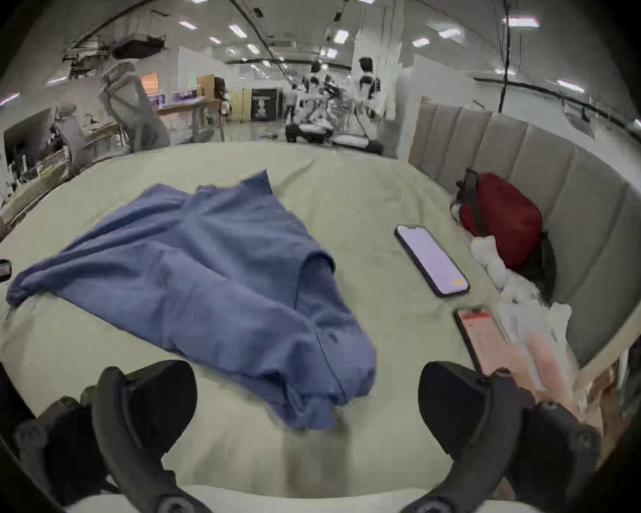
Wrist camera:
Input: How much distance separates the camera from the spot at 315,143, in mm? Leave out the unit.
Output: 3247
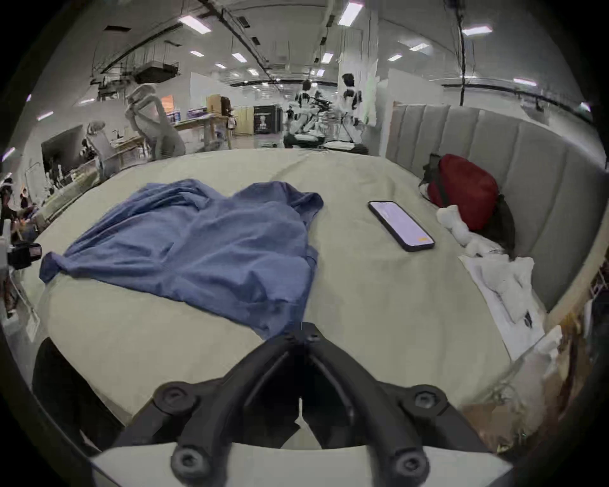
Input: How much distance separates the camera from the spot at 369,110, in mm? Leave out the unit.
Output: 2615
